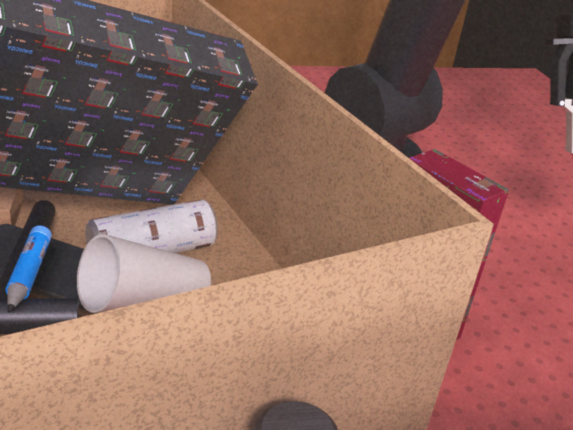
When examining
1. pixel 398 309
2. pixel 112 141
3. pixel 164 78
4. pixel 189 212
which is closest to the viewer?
pixel 398 309

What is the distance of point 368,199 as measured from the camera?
2.070 feet

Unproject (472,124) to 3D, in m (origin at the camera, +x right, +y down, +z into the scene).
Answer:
(0.309, -0.151, 1.204)

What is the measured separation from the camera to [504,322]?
30.40 inches

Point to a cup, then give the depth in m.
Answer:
[134, 274], 0.635 m

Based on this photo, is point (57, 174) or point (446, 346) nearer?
point (446, 346)

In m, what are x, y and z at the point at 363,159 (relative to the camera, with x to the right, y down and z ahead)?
(0.067, -0.048, 0.626)

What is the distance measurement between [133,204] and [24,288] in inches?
13.66

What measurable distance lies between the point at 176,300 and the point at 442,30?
59.0 cm

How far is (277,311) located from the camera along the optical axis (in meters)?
0.45

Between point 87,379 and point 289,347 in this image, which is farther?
point 289,347

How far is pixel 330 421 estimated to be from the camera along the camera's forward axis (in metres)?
0.46

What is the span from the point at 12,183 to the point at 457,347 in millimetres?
466

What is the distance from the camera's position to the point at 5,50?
565mm

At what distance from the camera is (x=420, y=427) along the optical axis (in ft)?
2.03

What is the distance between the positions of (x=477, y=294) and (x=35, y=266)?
1.581 ft

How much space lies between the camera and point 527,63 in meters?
1.61

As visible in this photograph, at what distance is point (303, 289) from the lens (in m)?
0.45
